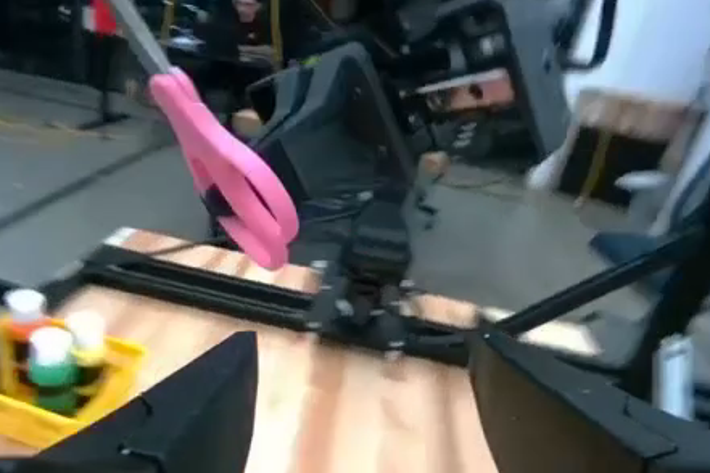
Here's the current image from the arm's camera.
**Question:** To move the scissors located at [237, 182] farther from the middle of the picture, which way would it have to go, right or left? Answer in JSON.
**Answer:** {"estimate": "left"}

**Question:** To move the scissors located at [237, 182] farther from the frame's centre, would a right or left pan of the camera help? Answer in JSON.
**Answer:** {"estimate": "right"}

